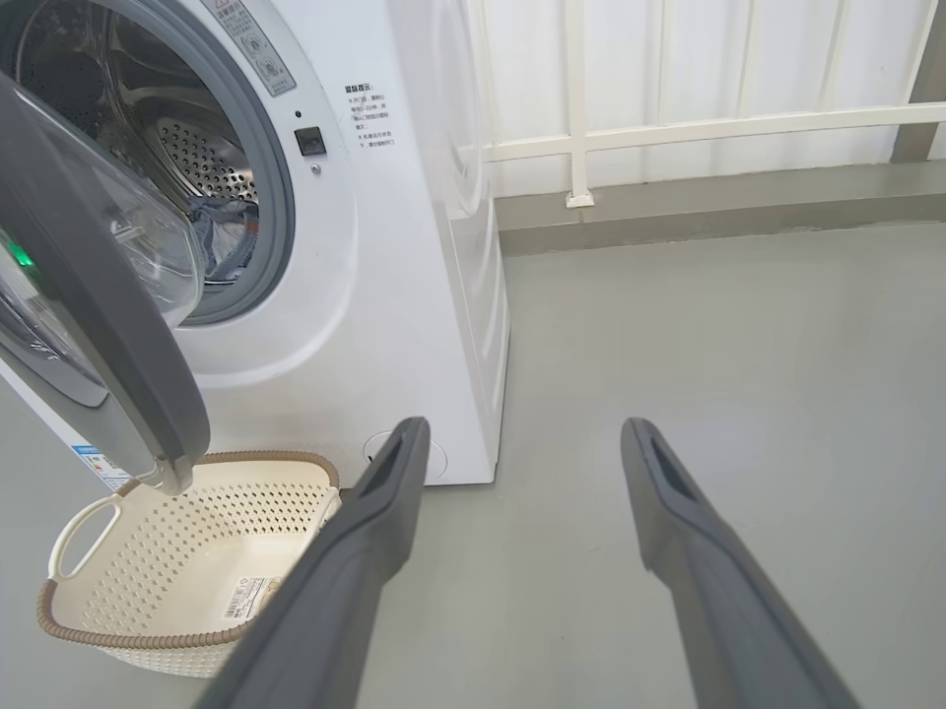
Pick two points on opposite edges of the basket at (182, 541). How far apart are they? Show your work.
True span ≈ 22.3 cm
Edge pixels: (103, 650), (248, 453)
Span in pixels = √((248 - 103)² + (650 - 453)²) = 245 px
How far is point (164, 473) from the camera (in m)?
0.277
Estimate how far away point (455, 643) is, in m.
0.471
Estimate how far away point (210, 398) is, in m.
0.540
